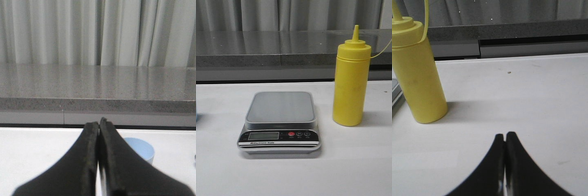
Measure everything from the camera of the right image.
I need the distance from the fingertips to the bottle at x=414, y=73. 23.3 centimetres
